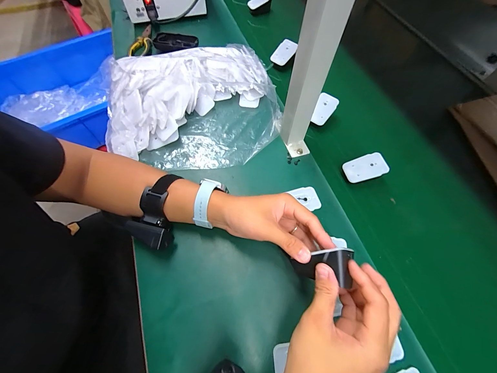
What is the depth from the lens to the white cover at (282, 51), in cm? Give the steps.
Opposite edges: (292, 41), (275, 64)
True span across the view ≈ 7.2 cm
Apparent span = √((292 − 275)² + (64 − 41)²) = 29 px
Focal length ≈ 230 px
Depth = focal length × true span ÷ apparent span = 230 × 7.2 ÷ 29 = 57.1 cm
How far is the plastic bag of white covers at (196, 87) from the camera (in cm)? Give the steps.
Opposite edges: (107, 107), (280, 107)
True span across the view ≈ 35.7 cm
Apparent span = 280 − 107 = 173 px
Depth = focal length × true span ÷ apparent span = 230 × 35.7 ÷ 173 = 47.5 cm
